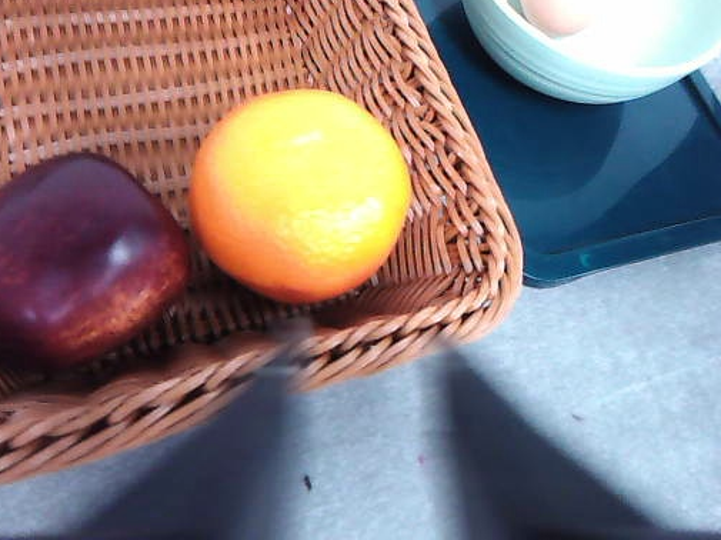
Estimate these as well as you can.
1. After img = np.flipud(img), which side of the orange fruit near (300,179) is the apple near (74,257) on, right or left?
left
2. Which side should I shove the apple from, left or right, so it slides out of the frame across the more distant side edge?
left
